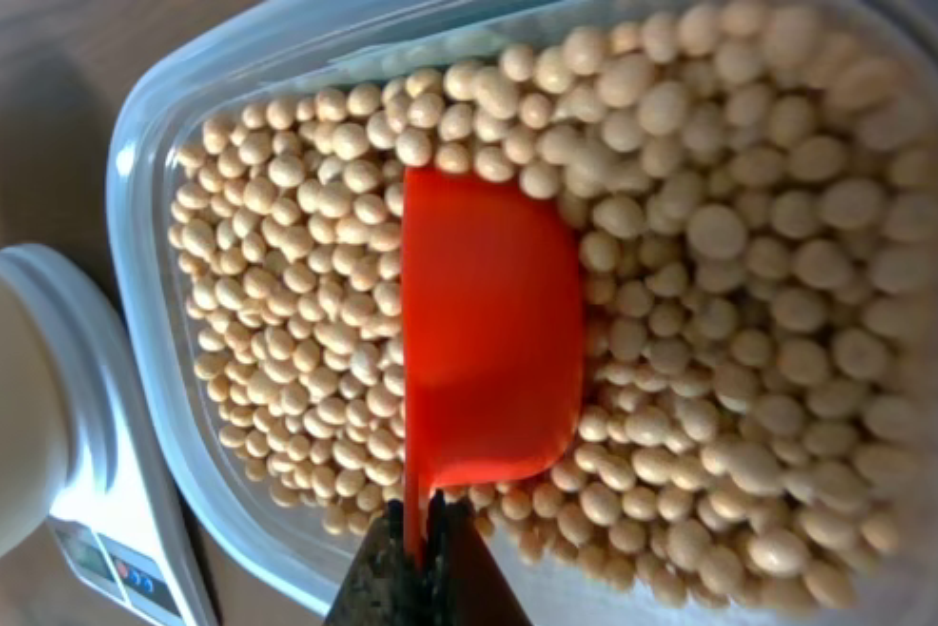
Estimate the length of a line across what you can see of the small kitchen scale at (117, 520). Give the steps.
Physical span ≈ 21.9 cm
Opposite edges: (29, 246), (149, 623)
Apparent span = sqrt((149 - 29)^2 + (623 - 246)^2) = 396 px
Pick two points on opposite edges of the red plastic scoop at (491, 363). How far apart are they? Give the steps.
Physical span ≈ 2.9 cm
Opposite edges: (406, 364), (583, 363)
Apparent span = sqrt((583 - 406)^2 + (364 - 363)^2) = 177 px
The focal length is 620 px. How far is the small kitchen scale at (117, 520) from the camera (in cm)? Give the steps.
Depth = focal length * physical span / apparent span = 620 * 21.9 / 396 = 34.3 cm
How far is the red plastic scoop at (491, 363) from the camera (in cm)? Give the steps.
Depth = focal length * physical span / apparent span = 620 * 2.9 / 177 = 10.2 cm
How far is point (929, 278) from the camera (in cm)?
7.2
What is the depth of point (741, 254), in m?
0.087
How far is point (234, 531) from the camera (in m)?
0.149
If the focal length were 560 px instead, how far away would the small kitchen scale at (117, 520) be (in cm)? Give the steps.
Depth = focal length * physical span / apparent span = 560 * 21.9 / 396 = 31.0 cm
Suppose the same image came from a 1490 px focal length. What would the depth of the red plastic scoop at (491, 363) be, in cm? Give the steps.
Depth = focal length * physical span / apparent span = 1490 * 2.9 / 177 = 24.4 cm
